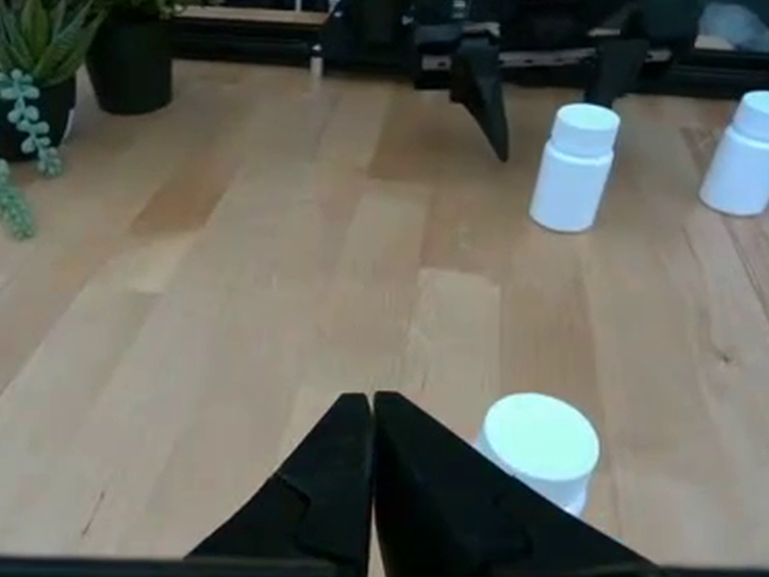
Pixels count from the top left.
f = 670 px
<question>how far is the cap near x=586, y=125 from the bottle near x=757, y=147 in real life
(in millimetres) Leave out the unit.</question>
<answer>122</answer>
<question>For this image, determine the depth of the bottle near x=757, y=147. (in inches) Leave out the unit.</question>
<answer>16.4</answer>
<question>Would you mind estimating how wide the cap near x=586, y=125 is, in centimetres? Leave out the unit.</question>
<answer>3.5</answer>
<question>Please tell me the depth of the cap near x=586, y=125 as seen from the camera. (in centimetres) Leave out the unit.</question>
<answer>39.2</answer>
